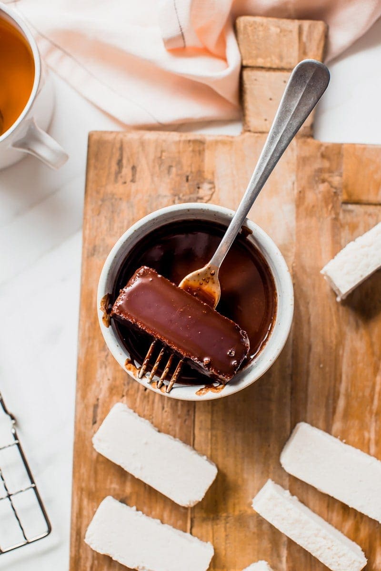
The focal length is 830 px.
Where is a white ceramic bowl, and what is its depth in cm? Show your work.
Location: (270, 259)
Endpoints: (123, 235), (278, 351)
Apparent size = sqrt((278 - 123)^2 + (351 - 235)^2) = 194 px
True size: about 9.7 cm
Distance = focal length * true size / apparent size = 830 * 9.7 / 194 = 41.5 cm
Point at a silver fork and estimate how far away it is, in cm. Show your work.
Location: (271, 153)
Endpoints: (149, 381), (318, 62)
Apparent size = sqrt((318 - 149)^2 + (381 - 62)^2) = 361 px
True size: about 17.6 cm
Distance = focal length * true size / apparent size = 830 * 17.6 / 361 = 40.5 cm
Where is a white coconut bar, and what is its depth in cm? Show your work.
Location: (154, 456)
Endpoints: (103, 423), (206, 489)
Apparent size = sqrt((206 - 103)^2 + (489 - 423)^2) = 122 px
True size: about 6.8 cm
Distance = focal length * true size / apparent size = 830 * 6.8 / 122 = 46.3 cm
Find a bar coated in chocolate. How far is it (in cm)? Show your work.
Location: (183, 323)
Endpoints: (125, 285), (241, 362)
Apparent size = sqrt((241 - 125)^2 + (362 - 285)^2) = 139 px
True size: about 6.7 cm
Distance = focal length * true size / apparent size = 830 * 6.7 / 139 = 40.0 cm
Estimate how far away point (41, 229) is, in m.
0.490
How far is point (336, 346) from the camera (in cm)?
46.1
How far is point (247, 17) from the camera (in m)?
0.461
